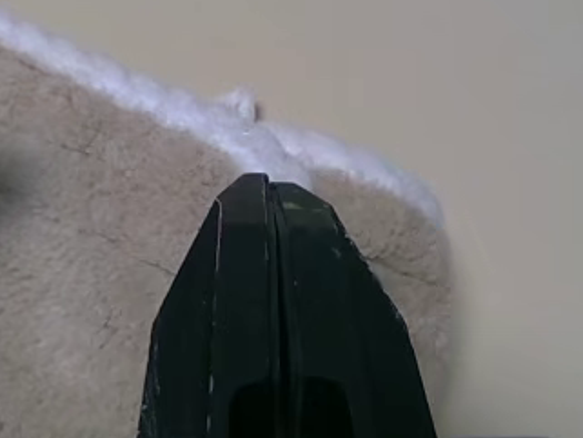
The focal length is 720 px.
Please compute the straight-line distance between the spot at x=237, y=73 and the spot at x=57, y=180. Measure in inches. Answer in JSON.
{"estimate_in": 2.1}
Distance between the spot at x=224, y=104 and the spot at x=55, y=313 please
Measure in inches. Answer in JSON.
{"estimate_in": 2.5}
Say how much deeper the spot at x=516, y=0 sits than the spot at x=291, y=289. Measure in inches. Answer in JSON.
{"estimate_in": 4.5}
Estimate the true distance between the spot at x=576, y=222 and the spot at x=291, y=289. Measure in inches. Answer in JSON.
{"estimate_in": 3.7}
